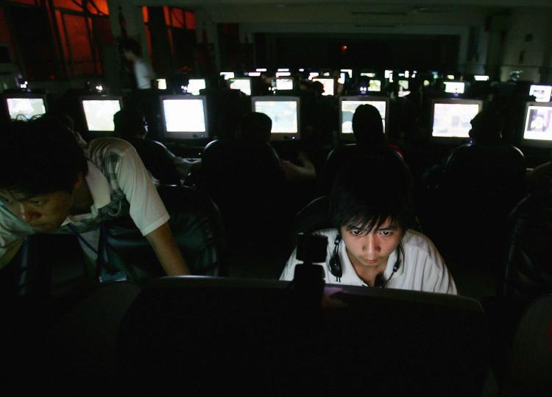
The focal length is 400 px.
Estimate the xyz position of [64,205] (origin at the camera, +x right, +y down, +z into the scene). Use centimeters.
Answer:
(-56, 2, 105)

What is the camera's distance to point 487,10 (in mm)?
12156

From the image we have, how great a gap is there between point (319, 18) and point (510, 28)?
5.52 metres

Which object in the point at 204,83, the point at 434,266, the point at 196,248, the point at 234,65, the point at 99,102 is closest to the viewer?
the point at 434,266

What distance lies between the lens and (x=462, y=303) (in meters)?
0.38

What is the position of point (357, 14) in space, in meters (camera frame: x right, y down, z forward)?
(2.57, -5.81, 12.55)

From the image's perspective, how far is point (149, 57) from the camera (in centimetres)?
892

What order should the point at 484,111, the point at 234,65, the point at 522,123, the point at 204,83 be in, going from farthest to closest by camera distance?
the point at 234,65
the point at 204,83
the point at 522,123
the point at 484,111

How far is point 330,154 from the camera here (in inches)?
98.2

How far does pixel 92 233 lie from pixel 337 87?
22.4 ft

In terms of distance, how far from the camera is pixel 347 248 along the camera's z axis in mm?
1216

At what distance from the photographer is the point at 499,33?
12.0 metres

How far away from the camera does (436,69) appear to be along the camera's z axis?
56.3 feet

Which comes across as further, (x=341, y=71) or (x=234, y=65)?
(x=234, y=65)

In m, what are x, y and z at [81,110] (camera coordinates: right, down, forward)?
(-2.11, -0.96, 4.31)

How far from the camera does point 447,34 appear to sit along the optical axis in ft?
48.9

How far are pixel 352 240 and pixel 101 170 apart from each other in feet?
2.63

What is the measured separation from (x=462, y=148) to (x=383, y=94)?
7.23ft

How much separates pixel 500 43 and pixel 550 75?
3.68m

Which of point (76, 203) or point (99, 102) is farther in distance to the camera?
point (99, 102)

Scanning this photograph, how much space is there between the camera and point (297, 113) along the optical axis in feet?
13.3

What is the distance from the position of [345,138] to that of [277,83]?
4.57 m

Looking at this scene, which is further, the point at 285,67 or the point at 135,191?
the point at 285,67
